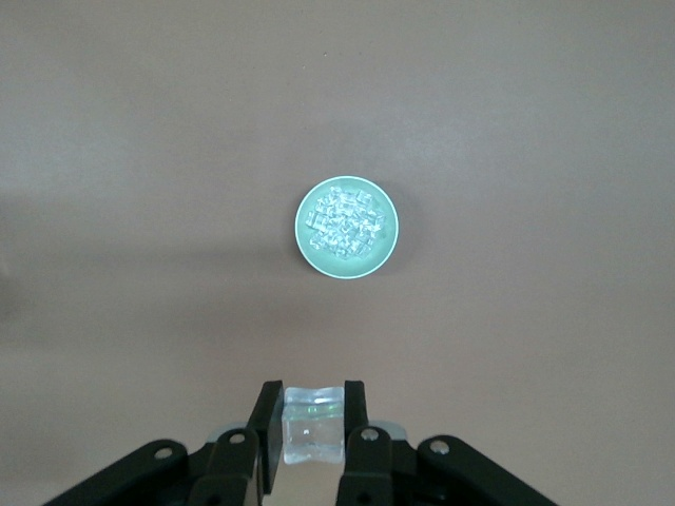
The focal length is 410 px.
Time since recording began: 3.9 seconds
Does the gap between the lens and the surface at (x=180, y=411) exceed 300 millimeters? Yes
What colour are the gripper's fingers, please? Black
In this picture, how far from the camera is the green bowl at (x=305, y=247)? 549 millimeters
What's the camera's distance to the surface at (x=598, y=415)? 622 millimeters
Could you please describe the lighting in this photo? The lighting is soft and rather dim, with faint shadows on the surface.
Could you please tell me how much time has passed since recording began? 3.9 seconds
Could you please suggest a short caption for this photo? Gripper above a bowl of clear pieces
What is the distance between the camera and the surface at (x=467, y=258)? 587 millimeters
